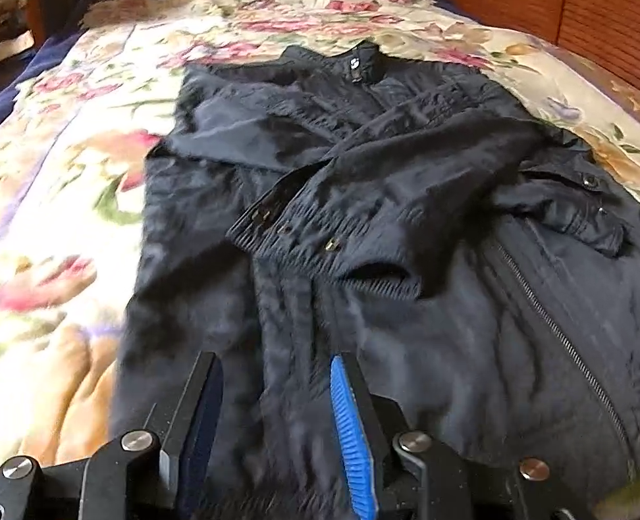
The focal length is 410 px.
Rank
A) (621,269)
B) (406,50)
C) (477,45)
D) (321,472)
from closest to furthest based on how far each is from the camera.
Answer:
(321,472) → (621,269) → (406,50) → (477,45)

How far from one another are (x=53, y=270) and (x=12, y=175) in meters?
0.21

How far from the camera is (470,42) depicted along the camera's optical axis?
818 mm

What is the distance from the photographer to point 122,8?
1.11 m

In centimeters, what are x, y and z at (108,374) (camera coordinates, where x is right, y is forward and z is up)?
(-10.3, 17.5, -5.7)

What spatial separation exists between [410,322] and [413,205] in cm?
7.8

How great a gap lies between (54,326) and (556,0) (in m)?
1.39

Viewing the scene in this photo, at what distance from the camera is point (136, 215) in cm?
30.4

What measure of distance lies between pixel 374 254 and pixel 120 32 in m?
1.09

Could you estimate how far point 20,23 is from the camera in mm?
1111

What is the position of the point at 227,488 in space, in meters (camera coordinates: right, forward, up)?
(-0.034, 0.138, -0.089)

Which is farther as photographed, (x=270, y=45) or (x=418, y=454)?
(x=270, y=45)

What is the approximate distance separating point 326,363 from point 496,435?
0.09 meters

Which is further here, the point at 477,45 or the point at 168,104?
the point at 477,45

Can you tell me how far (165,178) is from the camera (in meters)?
0.32

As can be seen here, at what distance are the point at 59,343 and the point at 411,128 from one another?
37.8cm

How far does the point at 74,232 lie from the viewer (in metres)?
0.29

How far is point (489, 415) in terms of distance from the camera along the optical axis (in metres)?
0.16

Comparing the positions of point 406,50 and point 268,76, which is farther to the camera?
point 406,50

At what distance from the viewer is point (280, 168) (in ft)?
1.08

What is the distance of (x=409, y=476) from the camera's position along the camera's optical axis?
6.6 centimetres

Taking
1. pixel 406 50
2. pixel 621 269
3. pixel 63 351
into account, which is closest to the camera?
pixel 63 351

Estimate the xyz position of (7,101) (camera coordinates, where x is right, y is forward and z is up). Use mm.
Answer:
(-571, 550, 304)
